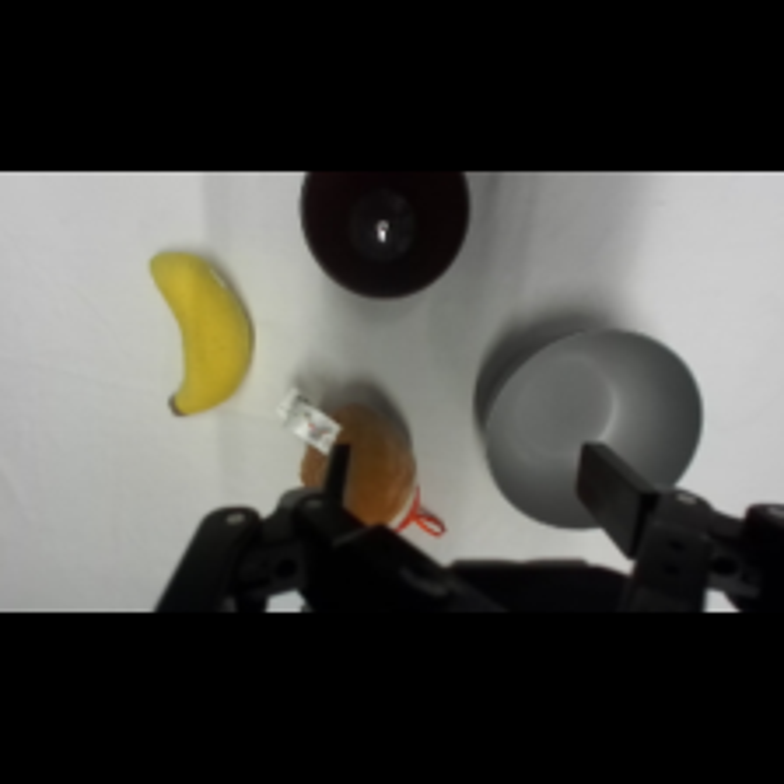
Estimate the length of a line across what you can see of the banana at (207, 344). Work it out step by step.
Physical size ≈ 12.5 cm
Edge pixels: (194, 256), (217, 405)
Size in the image = √((217 - 194)² + (405 - 256)²) = 151 px
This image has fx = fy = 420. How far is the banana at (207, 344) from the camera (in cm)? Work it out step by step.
Depth = focal length · physical size / size in the image = 420 · 12.5 / 151 = 34.8 cm
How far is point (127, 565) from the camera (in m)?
0.458
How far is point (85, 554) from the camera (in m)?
0.453
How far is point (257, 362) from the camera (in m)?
0.392
